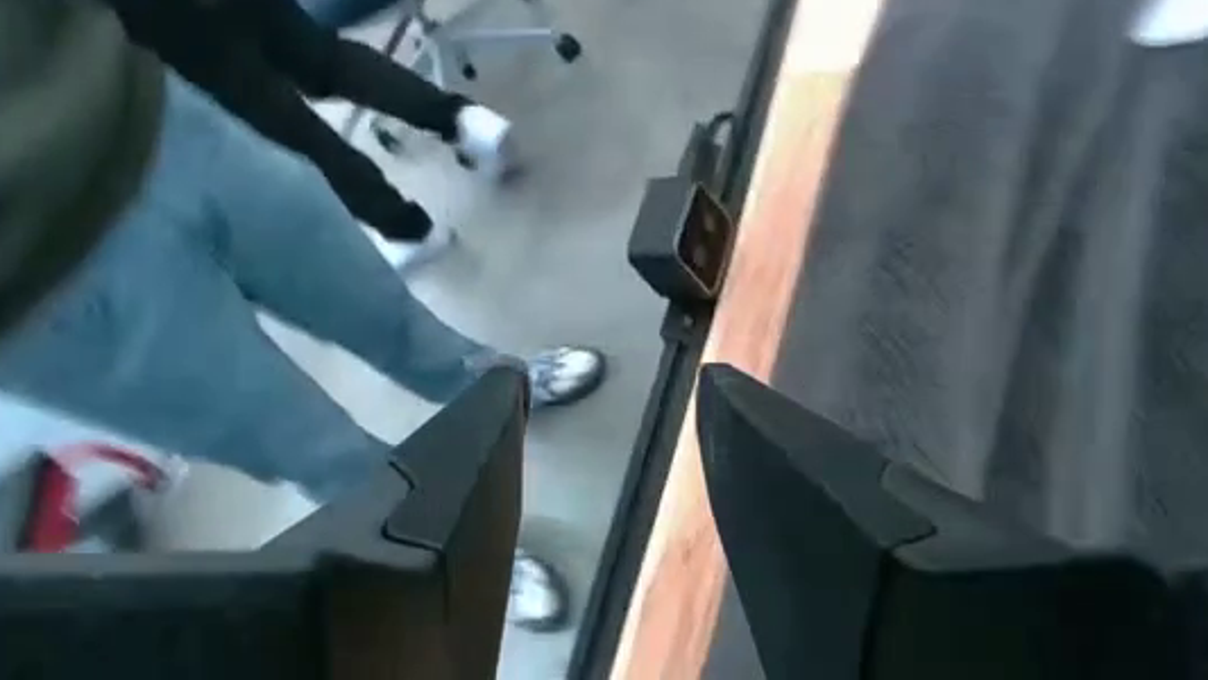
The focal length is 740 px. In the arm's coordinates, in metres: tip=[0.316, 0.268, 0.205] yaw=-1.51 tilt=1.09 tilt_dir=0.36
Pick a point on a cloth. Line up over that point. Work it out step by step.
Cloth: at (1000, 261)
Where the gripper would land: (878, 640)
Error right in the picture ≈ 0.080 m
Error up in the picture ≈ 0.121 m
Picture right, in the arm's axes = (cos(yaw), sin(yaw)) = (cos(-1.51), sin(-1.51)) = (0.061, -0.998)
Picture up, in the arm's axes = (-sin(yaw), cos(yaw)) = (0.998, 0.061)
Move = error right × picture right + error up × picture up = 0.080 × (0.061, -0.998) + 0.121 × (0.998, 0.061) = (0.126, -0.072) m
New position = tip + move = (0.316, 0.268) + (0.126, -0.072) = (0.442, 0.196) m
Distance to move = √(0.126² + (-0.072)²) = 0.145 m
Lined up already (within 0.02 m)? 0.145 ≥ 0.02, so no
